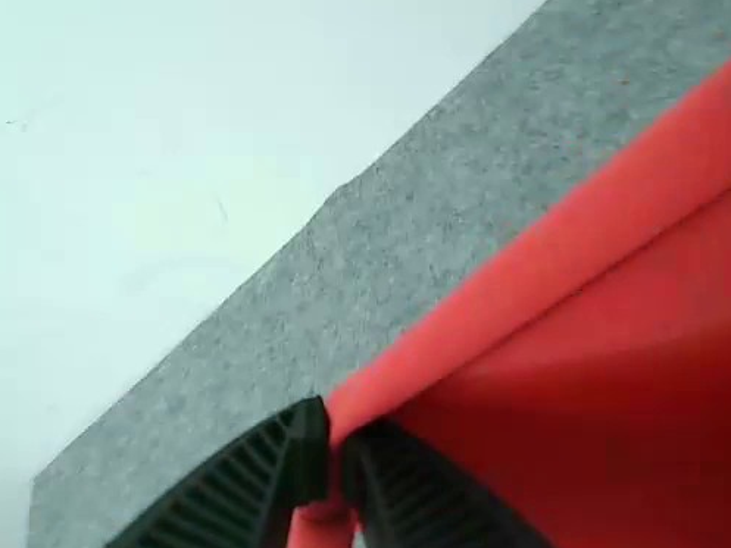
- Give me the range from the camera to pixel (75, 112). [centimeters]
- 38.8 centimeters
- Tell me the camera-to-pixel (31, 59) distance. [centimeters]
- 36.5 centimeters
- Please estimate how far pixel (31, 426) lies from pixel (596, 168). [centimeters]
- 47.3 centimeters
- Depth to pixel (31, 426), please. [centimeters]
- 53.8 centimeters
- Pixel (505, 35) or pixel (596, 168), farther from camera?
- pixel (505, 35)
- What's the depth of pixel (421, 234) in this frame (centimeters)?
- 38.2 centimeters
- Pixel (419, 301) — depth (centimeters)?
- 35.8 centimeters
